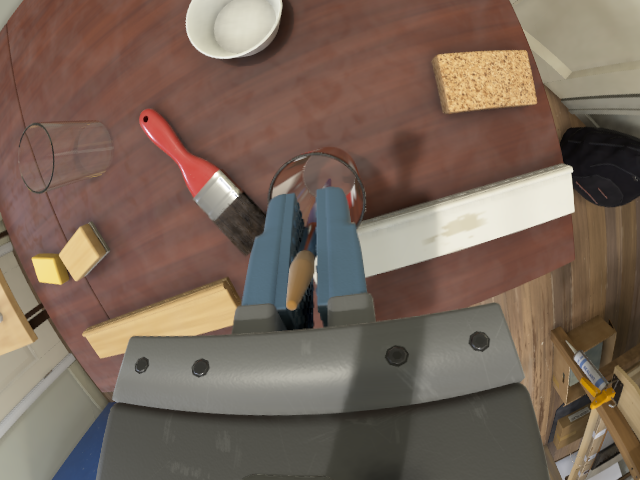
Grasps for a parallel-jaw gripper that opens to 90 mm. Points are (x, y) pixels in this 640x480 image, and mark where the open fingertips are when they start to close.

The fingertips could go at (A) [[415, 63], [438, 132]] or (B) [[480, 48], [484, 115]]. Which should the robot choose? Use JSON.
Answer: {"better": "B", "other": "slips"}

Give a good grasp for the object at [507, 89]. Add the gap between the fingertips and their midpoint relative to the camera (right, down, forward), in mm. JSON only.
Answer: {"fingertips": [[474, 46], [489, 118]], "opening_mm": 83, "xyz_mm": [178, -173, 285]}

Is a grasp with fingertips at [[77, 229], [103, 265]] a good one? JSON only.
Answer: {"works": true}

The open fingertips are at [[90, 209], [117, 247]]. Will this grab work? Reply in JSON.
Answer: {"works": false, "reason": "misses"}

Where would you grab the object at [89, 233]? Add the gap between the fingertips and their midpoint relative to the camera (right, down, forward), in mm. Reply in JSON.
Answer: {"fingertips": [[74, 230], [100, 270]], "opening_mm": 77, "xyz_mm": [-363, 17, 401]}

